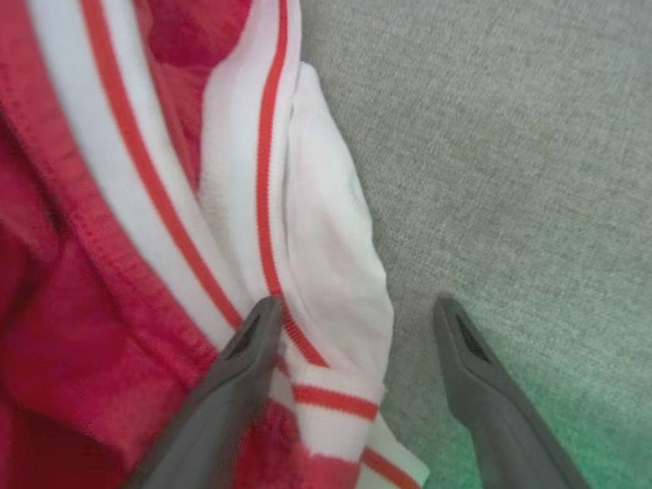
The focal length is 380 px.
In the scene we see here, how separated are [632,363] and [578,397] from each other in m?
0.014

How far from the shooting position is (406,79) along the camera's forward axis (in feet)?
0.367

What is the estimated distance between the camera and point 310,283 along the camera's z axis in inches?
3.74

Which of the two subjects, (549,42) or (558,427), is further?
(549,42)

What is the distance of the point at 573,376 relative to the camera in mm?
83

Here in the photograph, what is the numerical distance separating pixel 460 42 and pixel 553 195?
0.054 m

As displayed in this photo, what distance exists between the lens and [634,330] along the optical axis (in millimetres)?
83

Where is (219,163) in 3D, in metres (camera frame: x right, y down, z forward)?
(-0.026, -0.020, 0.098)

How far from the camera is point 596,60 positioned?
10.2 centimetres

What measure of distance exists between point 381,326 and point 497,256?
0.110 ft

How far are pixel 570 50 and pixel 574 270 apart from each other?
0.065 m

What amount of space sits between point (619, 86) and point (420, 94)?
5.4 centimetres

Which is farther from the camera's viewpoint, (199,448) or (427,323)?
(427,323)

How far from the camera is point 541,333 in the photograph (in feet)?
0.283

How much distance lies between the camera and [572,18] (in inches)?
4.25

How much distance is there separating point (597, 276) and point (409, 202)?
0.158 feet

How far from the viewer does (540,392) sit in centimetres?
8.3

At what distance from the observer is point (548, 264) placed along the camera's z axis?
3.54 inches

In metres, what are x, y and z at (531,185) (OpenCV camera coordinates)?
(0.053, -0.015, 0.096)

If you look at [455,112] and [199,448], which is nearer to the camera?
[199,448]

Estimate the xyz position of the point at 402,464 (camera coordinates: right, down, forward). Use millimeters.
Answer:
(17, 49, 86)
